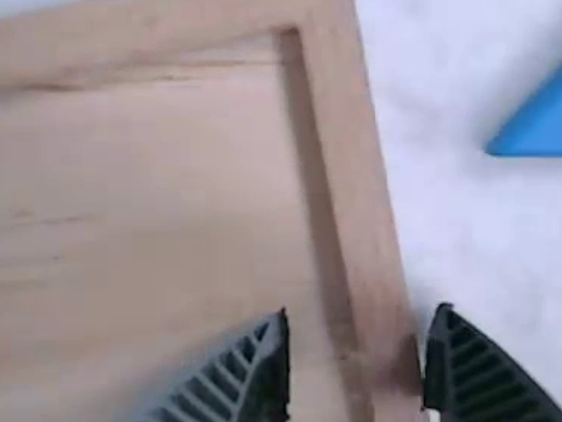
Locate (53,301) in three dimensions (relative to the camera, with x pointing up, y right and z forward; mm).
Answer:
(-16, -39, 123)

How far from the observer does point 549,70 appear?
11.8 centimetres

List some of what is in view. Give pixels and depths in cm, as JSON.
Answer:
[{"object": "tray", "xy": [350, 123], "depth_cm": 11.5}]

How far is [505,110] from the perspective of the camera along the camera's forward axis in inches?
4.67

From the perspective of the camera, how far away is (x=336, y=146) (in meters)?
0.12

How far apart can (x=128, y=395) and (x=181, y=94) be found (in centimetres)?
5.5

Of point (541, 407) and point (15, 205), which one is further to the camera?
point (15, 205)

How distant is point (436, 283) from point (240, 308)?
3.6 cm

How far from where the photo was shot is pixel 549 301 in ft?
0.41

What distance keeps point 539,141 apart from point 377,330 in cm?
4.3

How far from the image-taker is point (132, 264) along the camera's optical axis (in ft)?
0.40

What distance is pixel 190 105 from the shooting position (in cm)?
11.6

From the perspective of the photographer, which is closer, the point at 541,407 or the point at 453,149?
the point at 541,407

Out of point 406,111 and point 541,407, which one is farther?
point 406,111

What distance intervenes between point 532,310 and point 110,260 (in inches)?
3.03

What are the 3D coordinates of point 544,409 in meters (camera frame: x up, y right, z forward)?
(-0.029, 0.038, 0.098)

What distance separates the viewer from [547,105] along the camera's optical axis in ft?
0.37

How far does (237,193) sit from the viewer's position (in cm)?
11.9
